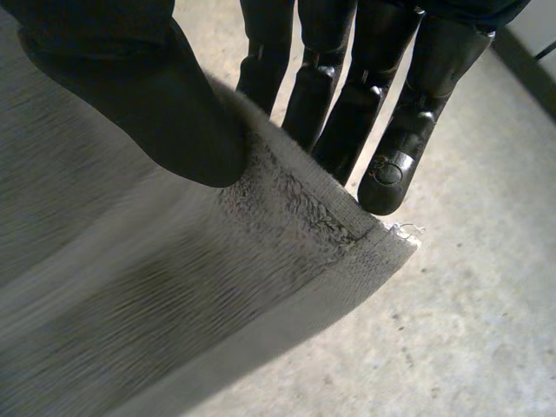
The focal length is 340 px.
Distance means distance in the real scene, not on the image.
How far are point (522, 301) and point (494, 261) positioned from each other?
0.109 metres

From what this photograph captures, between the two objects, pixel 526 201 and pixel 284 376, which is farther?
pixel 526 201

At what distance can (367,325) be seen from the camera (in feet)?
2.132

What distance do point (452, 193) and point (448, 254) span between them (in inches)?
6.82

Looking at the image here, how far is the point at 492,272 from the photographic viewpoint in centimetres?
80.4

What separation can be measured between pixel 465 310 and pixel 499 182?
1.358 ft

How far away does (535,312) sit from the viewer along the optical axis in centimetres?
79.9

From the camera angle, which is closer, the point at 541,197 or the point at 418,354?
the point at 418,354

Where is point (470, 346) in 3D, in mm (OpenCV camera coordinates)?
(406, 292, 705)

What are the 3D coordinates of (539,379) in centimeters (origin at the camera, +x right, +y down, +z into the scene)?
(56.7, 37.3, 73.0)

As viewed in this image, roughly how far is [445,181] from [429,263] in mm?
244

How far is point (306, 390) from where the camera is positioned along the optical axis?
0.568 metres

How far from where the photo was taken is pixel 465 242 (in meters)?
0.813

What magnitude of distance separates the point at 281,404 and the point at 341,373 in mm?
120

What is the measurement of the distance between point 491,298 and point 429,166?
34.3 centimetres

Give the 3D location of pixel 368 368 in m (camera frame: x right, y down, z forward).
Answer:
(0.170, 0.296, 0.617)

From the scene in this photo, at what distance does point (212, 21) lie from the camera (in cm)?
80.5

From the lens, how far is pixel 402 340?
66.1 cm

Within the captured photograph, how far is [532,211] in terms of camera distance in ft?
3.065

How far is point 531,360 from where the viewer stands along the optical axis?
74.2 cm

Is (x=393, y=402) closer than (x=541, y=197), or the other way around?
(x=393, y=402)
